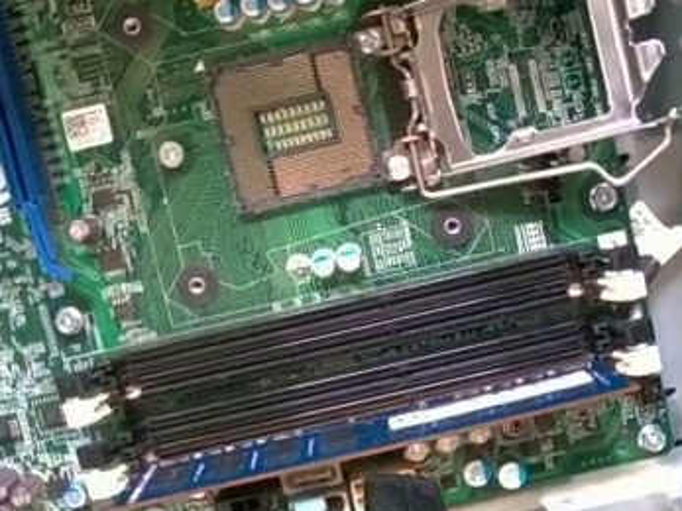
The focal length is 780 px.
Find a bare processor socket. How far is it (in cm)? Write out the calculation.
Position in the image: (297, 132)
Edges: (279, 58), (311, 200)
Apparent size = sqrt((311 - 279)**2 + (200 - 58)**2) = 146 px
Actual size ~ 4.1 cm
Depth = focal length * actual size / apparent size = 780 * 4.1 / 146 = 21.9 cm
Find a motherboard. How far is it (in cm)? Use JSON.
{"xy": [171, 201], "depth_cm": 22.3}
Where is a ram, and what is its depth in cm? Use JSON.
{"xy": [366, 447], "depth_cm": 19.3}
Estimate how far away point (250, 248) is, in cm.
22.4
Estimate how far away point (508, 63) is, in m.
0.218
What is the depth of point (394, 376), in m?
0.222
